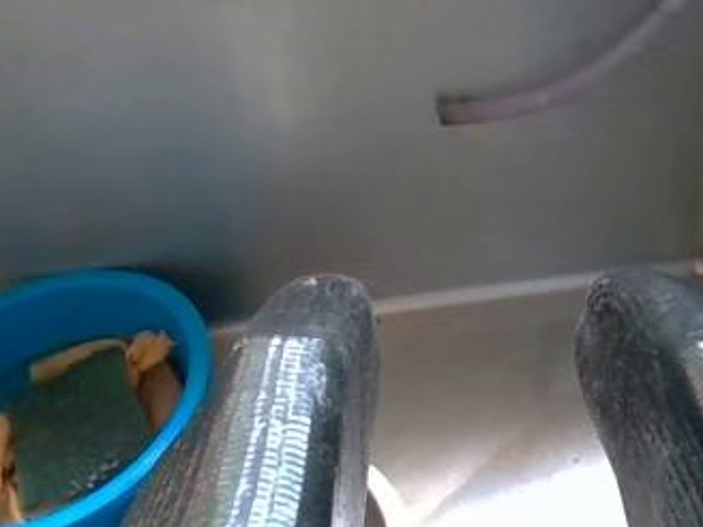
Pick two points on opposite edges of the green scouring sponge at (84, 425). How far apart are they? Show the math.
Actual span ≈ 5.9 cm
Edge pixels: (16, 458), (135, 401)
Apparent span = √((135 − 16)² + (458 − 401)²) = 132 px
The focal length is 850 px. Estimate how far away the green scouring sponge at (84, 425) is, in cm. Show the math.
Distance = focal length × actual span ÷ apparent span = 850 × 5.9 ÷ 132 = 38.0 cm
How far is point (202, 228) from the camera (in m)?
0.439
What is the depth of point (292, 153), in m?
0.414
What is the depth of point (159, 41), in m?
0.376
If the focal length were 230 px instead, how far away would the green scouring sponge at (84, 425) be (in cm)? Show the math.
Distance = focal length × actual span ÷ apparent span = 230 × 5.9 ÷ 132 = 10.3 cm
